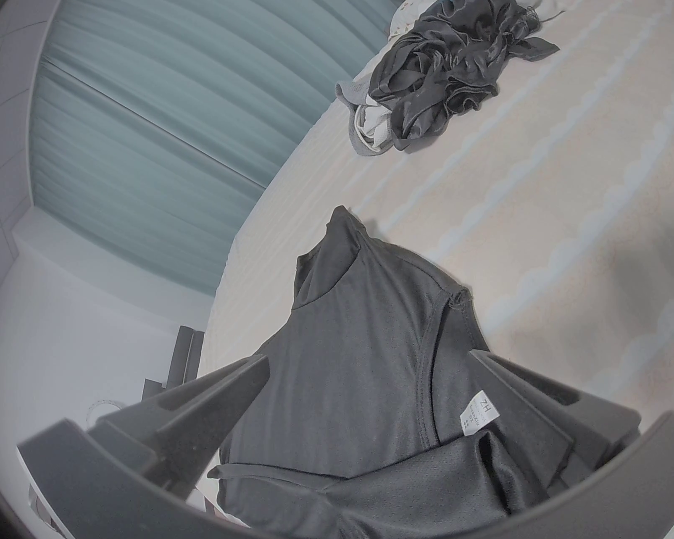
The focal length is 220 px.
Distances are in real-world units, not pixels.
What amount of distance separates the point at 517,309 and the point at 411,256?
0.100m

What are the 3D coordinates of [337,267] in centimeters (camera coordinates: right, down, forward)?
(0.0, -0.2, 26.1)

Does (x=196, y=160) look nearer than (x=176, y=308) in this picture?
Yes

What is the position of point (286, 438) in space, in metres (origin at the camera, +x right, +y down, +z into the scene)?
(-0.070, 0.221, 0.247)

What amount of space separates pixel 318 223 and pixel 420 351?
307 millimetres

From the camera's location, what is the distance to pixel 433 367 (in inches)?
5.71

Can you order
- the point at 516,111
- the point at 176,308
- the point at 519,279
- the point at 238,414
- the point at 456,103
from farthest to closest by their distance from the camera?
the point at 176,308
the point at 456,103
the point at 516,111
the point at 519,279
the point at 238,414

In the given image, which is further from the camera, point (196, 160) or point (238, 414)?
point (196, 160)

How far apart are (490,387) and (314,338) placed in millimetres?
226

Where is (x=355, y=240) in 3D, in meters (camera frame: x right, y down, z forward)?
(0.022, -0.033, 0.249)

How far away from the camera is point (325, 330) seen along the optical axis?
25.9cm

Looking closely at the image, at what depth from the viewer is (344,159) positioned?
43.9 centimetres

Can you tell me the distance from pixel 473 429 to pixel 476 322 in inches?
2.79

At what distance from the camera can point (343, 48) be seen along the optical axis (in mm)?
932

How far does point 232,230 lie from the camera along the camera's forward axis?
183.1 cm

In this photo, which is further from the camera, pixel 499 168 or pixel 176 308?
pixel 176 308

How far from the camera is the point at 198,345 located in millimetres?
2000

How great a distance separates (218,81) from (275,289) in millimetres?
1464

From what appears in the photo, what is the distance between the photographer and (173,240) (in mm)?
1811

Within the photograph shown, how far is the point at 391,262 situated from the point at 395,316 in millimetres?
50

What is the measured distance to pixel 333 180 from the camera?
43.0 centimetres

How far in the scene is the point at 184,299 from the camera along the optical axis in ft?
7.137

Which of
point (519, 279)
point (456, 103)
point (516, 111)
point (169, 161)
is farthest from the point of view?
point (169, 161)
